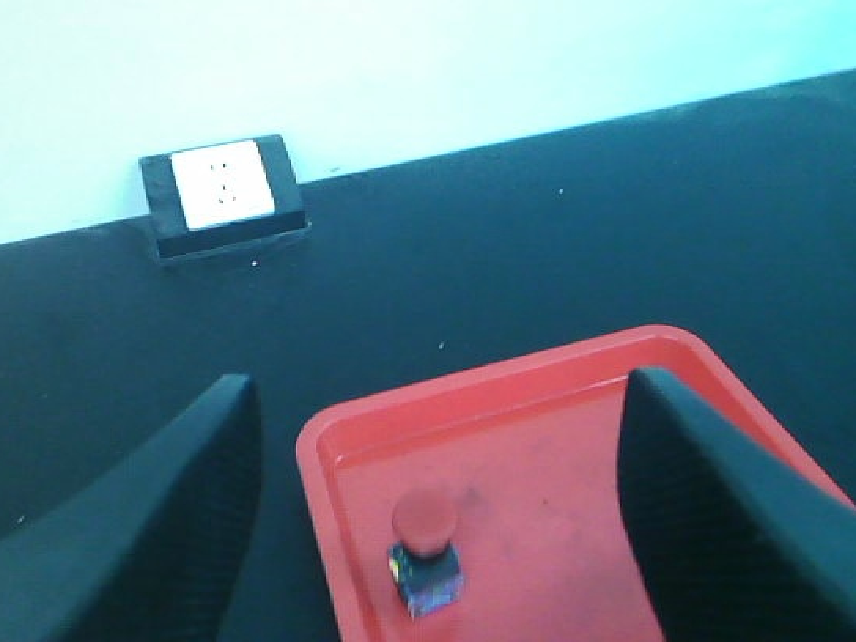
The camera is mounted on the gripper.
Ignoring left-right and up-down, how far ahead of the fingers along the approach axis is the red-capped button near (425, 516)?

Approx. 0.252 m.

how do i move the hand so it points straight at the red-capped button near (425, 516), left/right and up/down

0.010 m to the left and 0.242 m down should do it.

